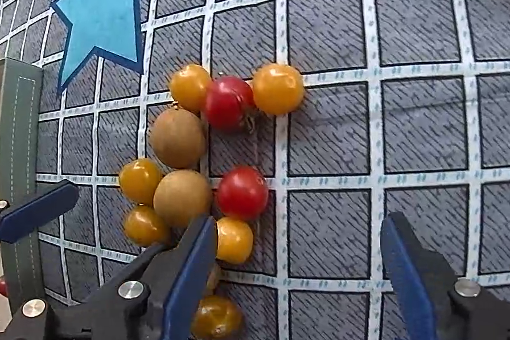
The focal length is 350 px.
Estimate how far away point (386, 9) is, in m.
0.141
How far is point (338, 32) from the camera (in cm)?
14.5
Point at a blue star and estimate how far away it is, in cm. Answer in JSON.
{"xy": [99, 12], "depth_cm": 19.5}
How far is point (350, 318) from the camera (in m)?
0.133
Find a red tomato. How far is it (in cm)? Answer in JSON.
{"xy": [241, 189], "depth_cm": 13.6}
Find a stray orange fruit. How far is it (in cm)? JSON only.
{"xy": [235, 236], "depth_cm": 13.7}
